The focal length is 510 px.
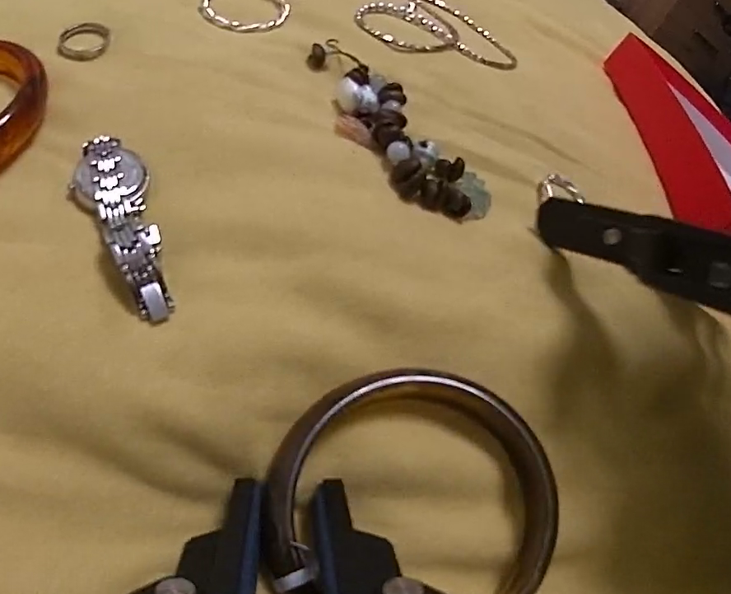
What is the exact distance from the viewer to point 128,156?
13.1 cm

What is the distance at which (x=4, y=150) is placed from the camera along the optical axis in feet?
0.375

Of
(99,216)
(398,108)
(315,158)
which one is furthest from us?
(398,108)

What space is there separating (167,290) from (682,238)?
131 millimetres

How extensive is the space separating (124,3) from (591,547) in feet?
0.874

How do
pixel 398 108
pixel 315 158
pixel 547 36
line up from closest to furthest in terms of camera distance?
pixel 315 158
pixel 398 108
pixel 547 36

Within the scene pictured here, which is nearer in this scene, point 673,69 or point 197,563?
point 197,563

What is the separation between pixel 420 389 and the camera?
0.125 m

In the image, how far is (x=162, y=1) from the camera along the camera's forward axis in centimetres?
18.6

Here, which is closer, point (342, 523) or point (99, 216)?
point (342, 523)

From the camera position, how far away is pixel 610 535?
0.417ft

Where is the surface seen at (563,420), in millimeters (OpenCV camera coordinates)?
(61, 35, 142)

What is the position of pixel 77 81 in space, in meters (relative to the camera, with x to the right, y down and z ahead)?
(-0.094, -0.078, 0.142)

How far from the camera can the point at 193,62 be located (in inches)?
6.54

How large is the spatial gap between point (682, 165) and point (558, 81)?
0.296 ft

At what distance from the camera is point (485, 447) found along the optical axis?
0.418 feet

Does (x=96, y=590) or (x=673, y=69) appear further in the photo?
(x=673, y=69)

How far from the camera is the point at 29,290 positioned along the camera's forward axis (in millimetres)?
101

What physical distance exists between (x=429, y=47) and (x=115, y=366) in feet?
0.680

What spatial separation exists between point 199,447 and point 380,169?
0.357 feet

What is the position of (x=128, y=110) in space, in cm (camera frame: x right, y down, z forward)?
(-7.3, -6.2, 14.2)

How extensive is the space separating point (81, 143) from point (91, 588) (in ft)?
0.398

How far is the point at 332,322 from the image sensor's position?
12.9 centimetres
